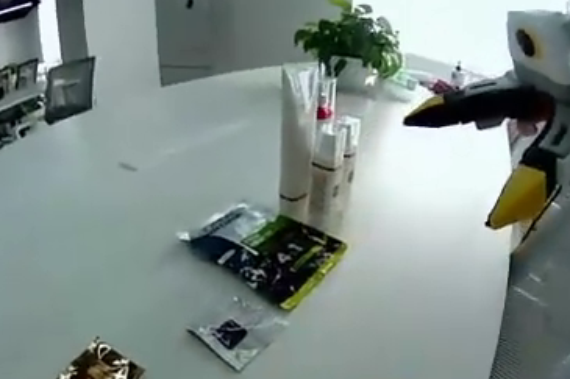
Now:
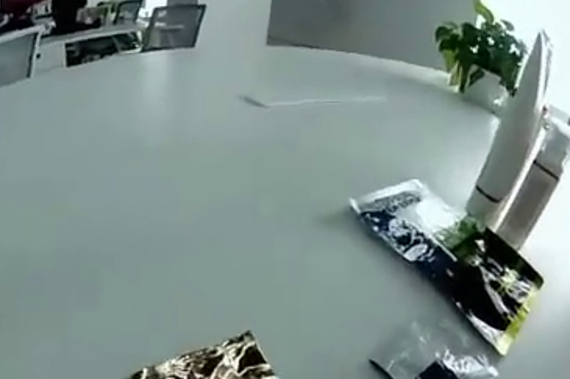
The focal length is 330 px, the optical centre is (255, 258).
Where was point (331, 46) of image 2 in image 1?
[222, 61]
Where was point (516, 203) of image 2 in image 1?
[310, 196]
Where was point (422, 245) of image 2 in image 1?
[231, 251]
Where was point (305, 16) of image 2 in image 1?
[192, 39]
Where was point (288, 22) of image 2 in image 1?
[178, 47]
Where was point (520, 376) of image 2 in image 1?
[308, 321]
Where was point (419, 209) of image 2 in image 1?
[236, 224]
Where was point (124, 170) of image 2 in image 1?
[45, 251]
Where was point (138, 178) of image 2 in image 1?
[54, 254]
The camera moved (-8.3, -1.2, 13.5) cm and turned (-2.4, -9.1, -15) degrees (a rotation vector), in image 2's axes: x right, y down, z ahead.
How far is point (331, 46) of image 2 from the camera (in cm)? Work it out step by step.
Match in image 1: (222, 61)
Lens distortion: too large to triangulate
Estimated depth ~ 264.8 cm
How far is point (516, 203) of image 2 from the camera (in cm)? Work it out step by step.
Match in image 1: (310, 196)
Lens distortion: too large to triangulate
Estimated depth ~ 20.9 cm
